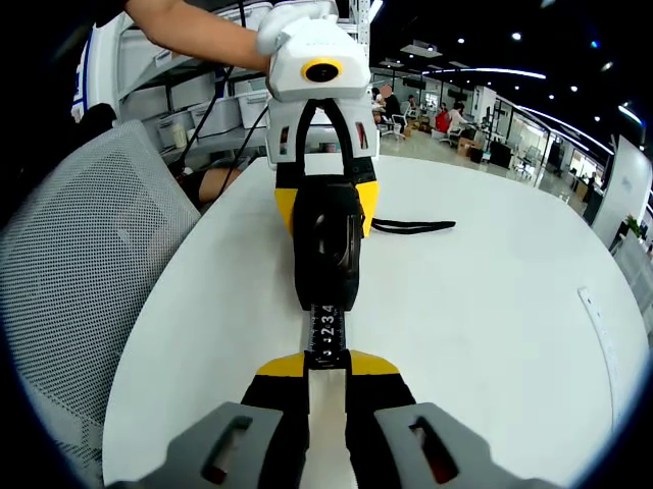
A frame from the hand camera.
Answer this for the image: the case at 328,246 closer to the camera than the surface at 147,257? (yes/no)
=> yes
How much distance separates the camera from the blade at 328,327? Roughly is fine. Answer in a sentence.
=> The blade at 328,327 sits about 13 centimetres away.
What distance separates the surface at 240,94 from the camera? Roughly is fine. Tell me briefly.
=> Maybe 92 centimetres.
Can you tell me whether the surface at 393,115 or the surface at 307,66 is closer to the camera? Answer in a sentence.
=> It looks like the surface at 307,66 is nearer.
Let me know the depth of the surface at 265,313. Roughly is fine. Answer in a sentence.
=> It's about 16 centimetres away.
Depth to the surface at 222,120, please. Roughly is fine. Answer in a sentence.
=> It's about 101 centimetres away.
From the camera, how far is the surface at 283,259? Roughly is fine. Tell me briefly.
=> Estimated at 21 centimetres.
